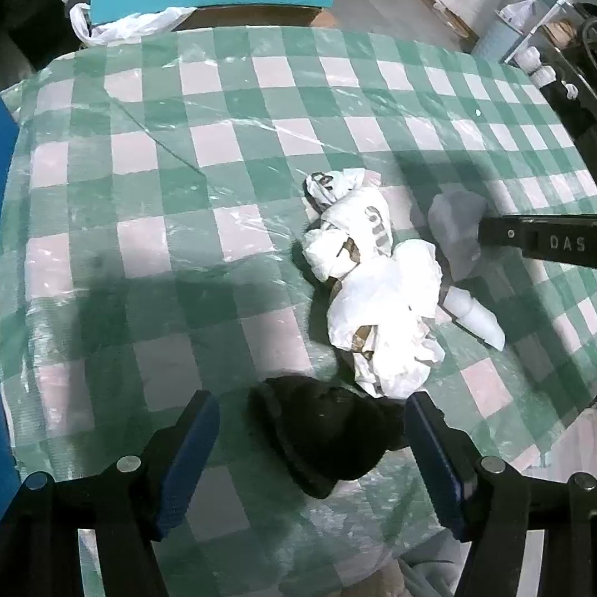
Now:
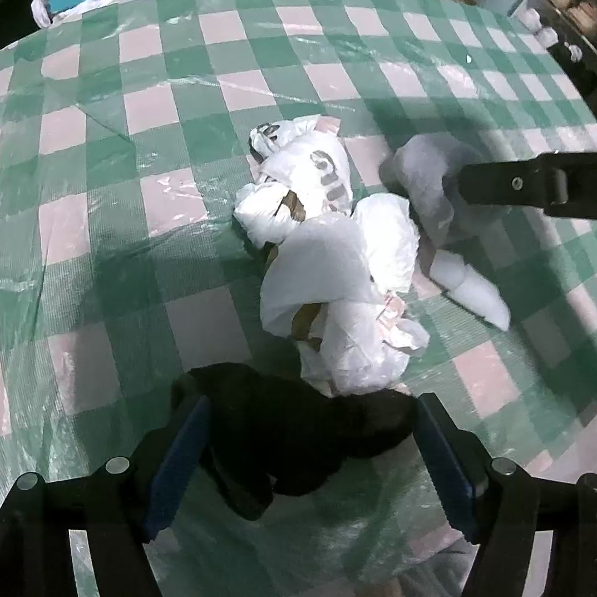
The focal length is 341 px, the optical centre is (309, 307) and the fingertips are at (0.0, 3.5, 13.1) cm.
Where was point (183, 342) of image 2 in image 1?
[257, 352]
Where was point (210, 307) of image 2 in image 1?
[278, 325]
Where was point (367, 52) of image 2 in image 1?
[396, 107]
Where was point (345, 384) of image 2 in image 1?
[388, 386]
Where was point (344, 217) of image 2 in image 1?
[388, 260]
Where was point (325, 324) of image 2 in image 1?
[376, 340]
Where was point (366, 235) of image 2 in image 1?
[403, 273]
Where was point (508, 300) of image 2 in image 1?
[504, 326]
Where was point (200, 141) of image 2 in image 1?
[262, 181]
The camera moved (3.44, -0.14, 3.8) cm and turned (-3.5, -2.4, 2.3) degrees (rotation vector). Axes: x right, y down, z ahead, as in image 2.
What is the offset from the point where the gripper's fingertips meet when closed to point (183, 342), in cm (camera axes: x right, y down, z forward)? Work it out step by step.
Same point in image 1: (257, 352)
Lens distortion: small
Without the rotation = (257, 352) rotated by (3.5, 2.4, -2.3) degrees = (273, 333)
Shift in x = 273 - 183 = 90 px
Pixels from centre = 273 - 309 = -36 px
Depth = (focal length × move right - pixels from centre × move ahead) / shift = (341 × 3.44 - (-36) × 3.8) / 90 = (1173.04 - (-136.8)) / 90 = 1309.84 / 90 = 14.6 cm
Right of the camera ≈ -5.7 cm
Down from the camera ≈ 1.6 cm
Offset = (right, down, depth) - fingertips = (-5.7, 1.6, 14.6) - (0.0, 3.5, 13.1) = (-5.7, -1.9, 1.5) cm
Between the fingers? no
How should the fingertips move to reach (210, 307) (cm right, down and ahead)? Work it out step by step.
Same point in image 1: (278, 325)
Lens distortion: small
Without the rotation = (278, 325) rotated by (3.5, 2.4, -2.3) degrees = (293, 305)
Shift in x = 293 - 210 = 83 px
Pixels from centre = 293 - 309 = -16 px
Depth = (focal length × move right - pixels from centre × move ahead) / shift = (341 × 3.44 - (-16) × 3.8) / 83 = (1173.04 - (-60.8)) / 83 = 1233.84 / 83 = 14.9 cm
Right of the camera = (x - centre x) × depth / focal length = (210 - 309) × 14.9 / 341 = -4.3 cm
Down from the camera = (y - centre y) × depth / focal length = (307 - 307) × 14.9 / 341 = 0.0 cm
Offset = (right, down, depth) - fingertips = (-4.3, 0.0, 14.9) - (0.0, 3.5, 13.1) = (-4.3, -3.5, 1.8) cm
Between the fingers? no
